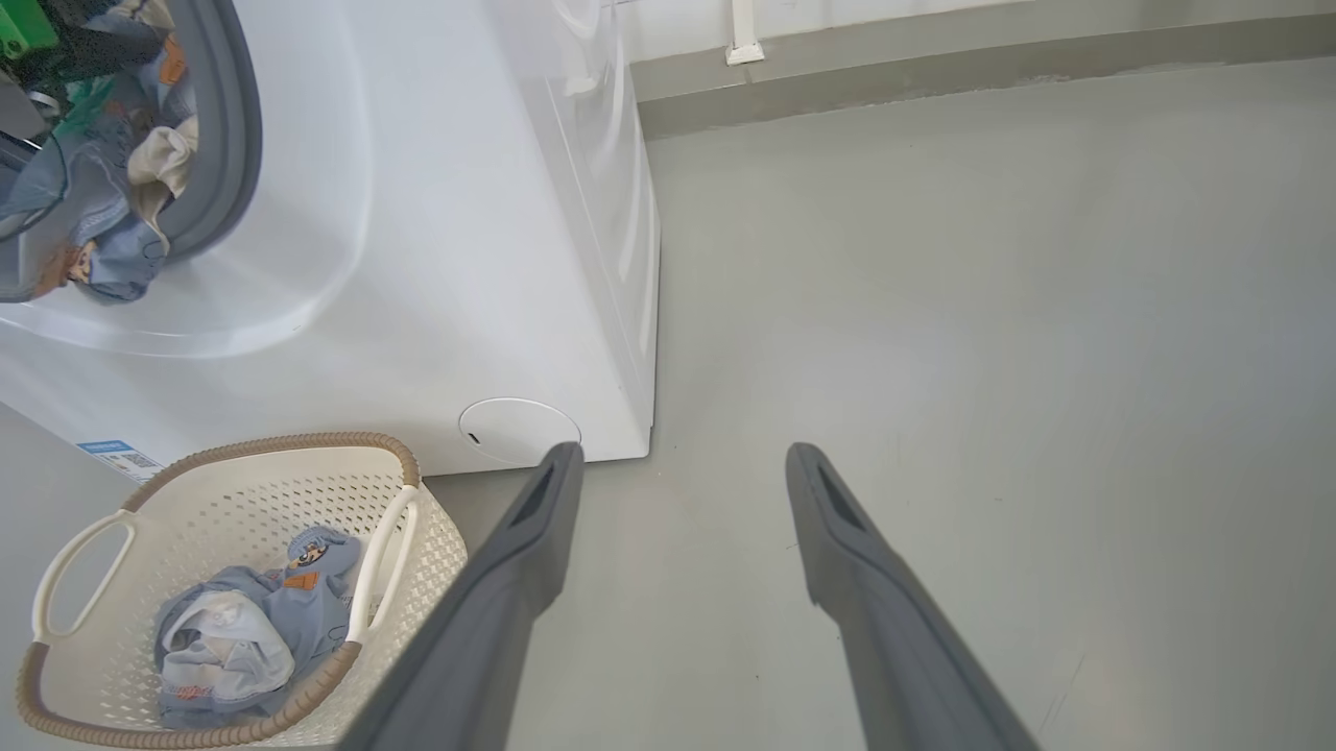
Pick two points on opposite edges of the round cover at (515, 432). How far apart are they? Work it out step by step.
Actual span: about 10.2 cm
Endpoints: (461, 432), (579, 432)
Span in pixels = 579 - 461 = 118 px
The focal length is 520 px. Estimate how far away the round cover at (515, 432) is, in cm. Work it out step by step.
Depth = focal length * actual span / span in pixels = 520 * 10.2 / 118 = 44.9 cm
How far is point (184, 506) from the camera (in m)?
0.428
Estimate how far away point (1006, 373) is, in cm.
48.3
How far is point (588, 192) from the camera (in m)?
0.338
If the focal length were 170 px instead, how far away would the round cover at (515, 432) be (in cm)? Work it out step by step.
Depth = focal length * actual span / span in pixels = 170 * 10.2 / 118 = 14.7 cm
